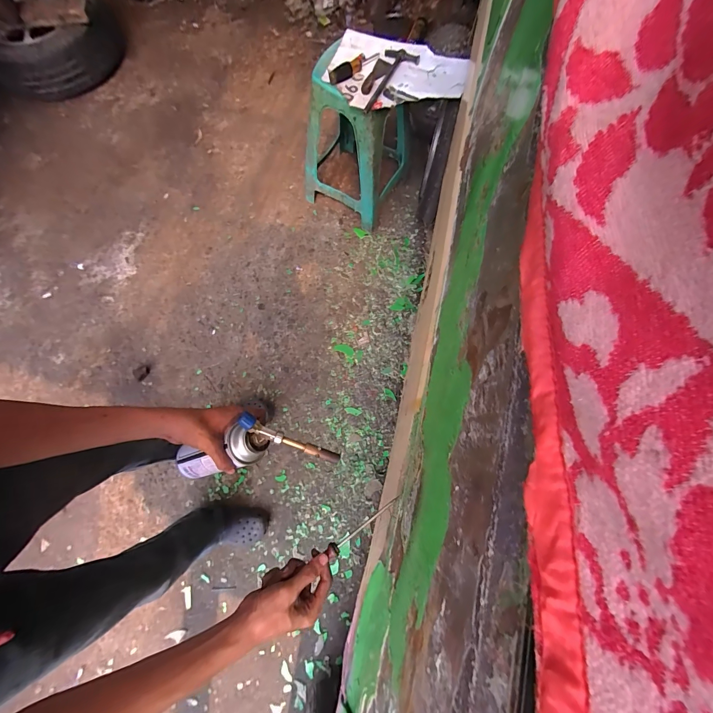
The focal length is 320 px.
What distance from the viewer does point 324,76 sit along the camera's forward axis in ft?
3.028

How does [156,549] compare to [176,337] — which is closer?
[156,549]

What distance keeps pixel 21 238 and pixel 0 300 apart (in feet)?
0.863

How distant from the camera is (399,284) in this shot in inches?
49.45

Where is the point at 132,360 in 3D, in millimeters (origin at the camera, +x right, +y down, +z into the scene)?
(-810, 16, 1160)

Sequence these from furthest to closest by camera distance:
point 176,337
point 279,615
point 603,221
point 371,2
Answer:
point 371,2 > point 176,337 > point 279,615 > point 603,221

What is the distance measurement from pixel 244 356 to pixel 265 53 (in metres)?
1.570

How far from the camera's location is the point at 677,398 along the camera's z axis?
11.6cm

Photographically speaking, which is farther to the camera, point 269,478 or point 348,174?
point 348,174

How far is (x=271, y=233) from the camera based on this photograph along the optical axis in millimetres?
1289

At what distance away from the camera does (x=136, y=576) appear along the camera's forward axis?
565 millimetres

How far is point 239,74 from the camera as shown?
1499 mm

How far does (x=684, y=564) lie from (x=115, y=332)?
149.8 cm

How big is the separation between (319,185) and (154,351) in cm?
87.3

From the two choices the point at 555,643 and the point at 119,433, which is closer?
the point at 555,643

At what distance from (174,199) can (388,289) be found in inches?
38.60

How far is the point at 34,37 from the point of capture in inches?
53.80

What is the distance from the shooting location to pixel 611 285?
159mm

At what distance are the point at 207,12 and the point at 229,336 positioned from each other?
5.738 feet

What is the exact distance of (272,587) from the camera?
415 millimetres

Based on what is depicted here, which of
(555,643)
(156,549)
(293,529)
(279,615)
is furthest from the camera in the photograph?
(293,529)

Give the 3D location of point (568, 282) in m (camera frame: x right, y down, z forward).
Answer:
(0.118, -0.041, 0.179)

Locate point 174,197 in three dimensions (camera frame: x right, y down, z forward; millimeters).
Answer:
(-766, -668, 1350)
